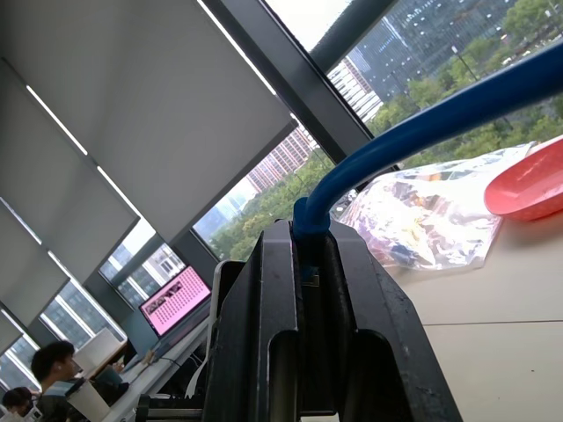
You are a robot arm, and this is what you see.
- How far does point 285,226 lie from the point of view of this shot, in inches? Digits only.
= 3.5
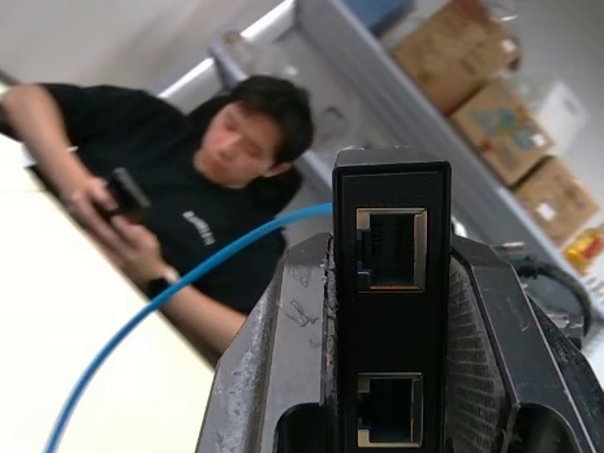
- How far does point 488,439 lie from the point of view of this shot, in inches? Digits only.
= 2.5
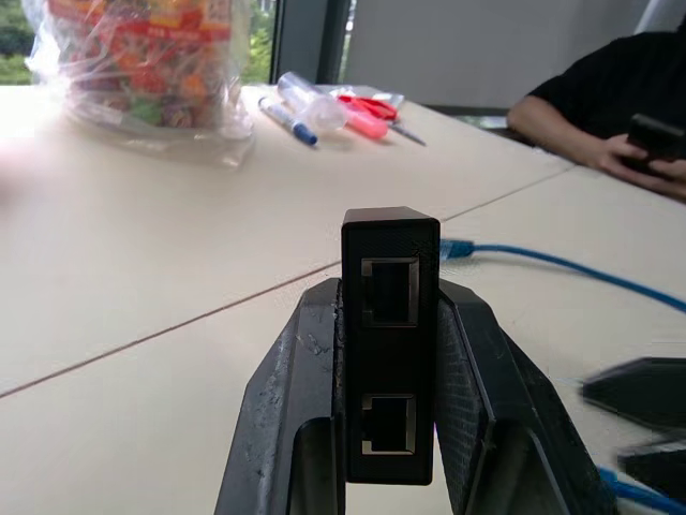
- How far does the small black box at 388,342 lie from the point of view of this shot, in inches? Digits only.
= 3.3
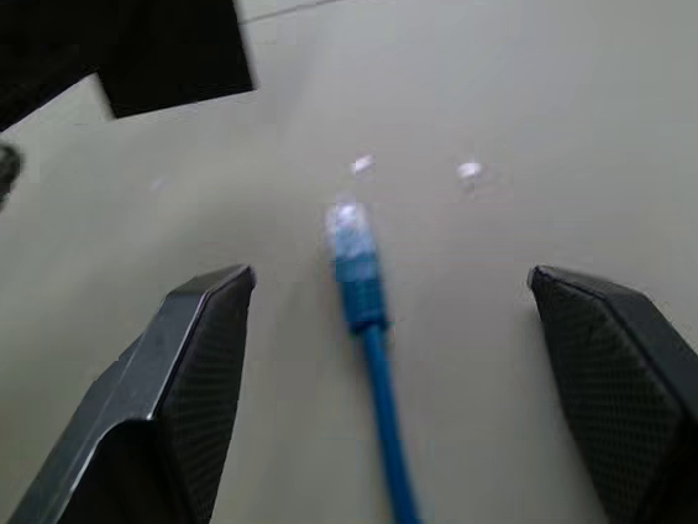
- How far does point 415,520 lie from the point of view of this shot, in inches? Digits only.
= 3.2
